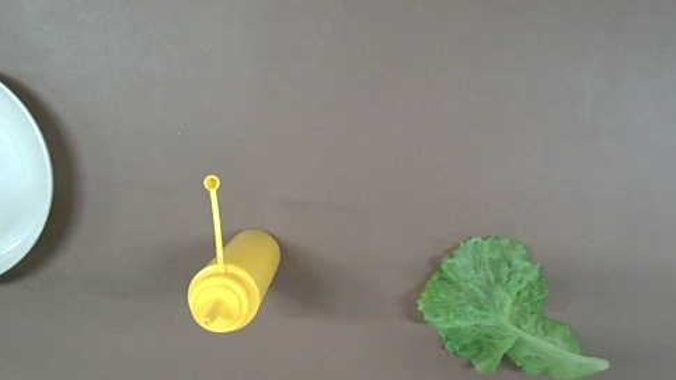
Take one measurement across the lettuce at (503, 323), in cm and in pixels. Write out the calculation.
True size ≈ 13.5 cm
Edge pixels: (453, 253), (540, 374)
Apparent size = sqrt((540 - 453)^2 + (374 - 253)^2) = 149 px
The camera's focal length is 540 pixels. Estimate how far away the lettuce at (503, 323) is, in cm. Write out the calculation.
Depth = focal length * true size / apparent size = 540 * 13.5 / 149 = 48.9 cm
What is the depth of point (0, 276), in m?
0.501
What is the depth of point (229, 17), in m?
0.460
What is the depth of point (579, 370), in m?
0.470
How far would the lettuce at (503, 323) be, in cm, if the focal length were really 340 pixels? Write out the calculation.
Depth = focal length * true size / apparent size = 340 * 13.5 / 149 = 30.8 cm
